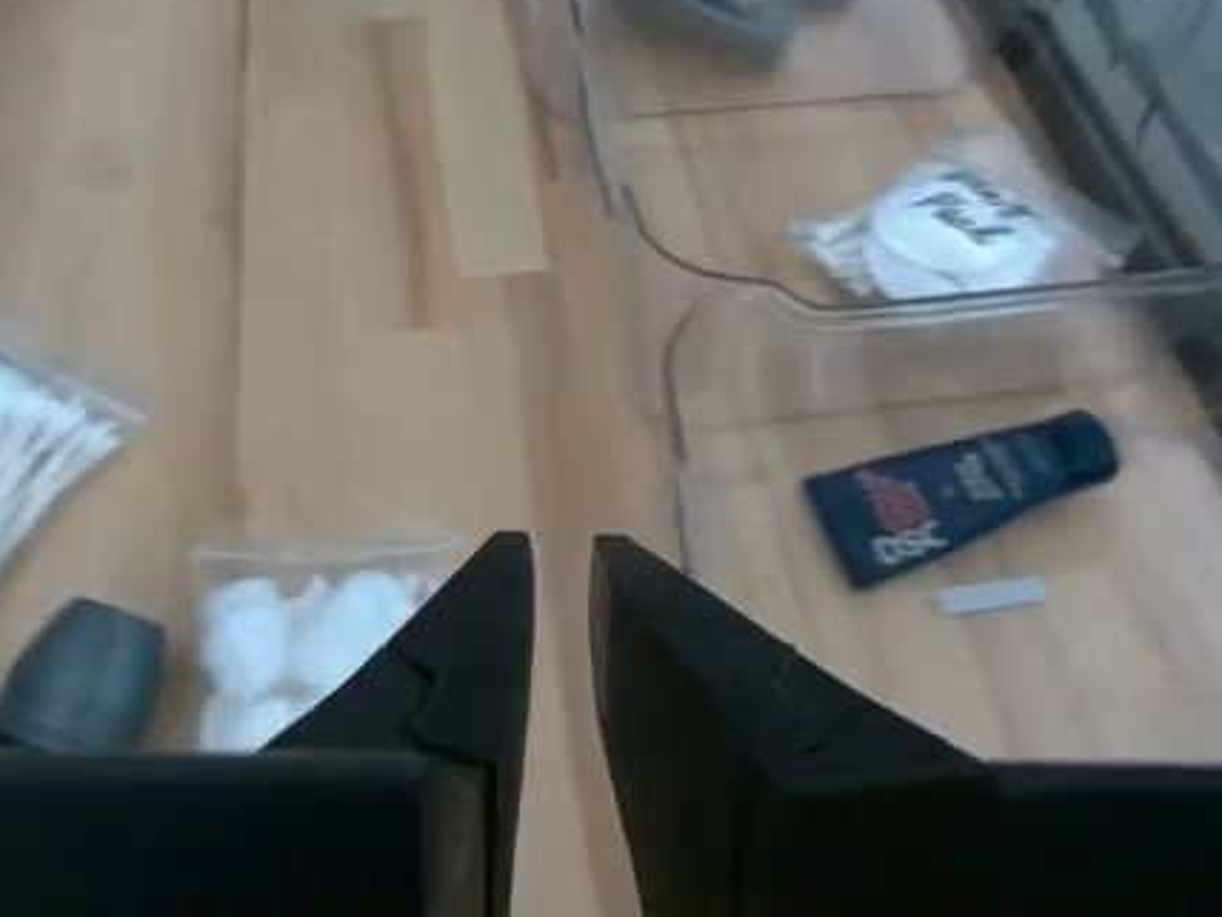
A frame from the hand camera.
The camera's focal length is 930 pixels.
Width-wise, the dark blue tube comes in at 4cm.
Tip to tip, the dark blue tube measures about 10cm.
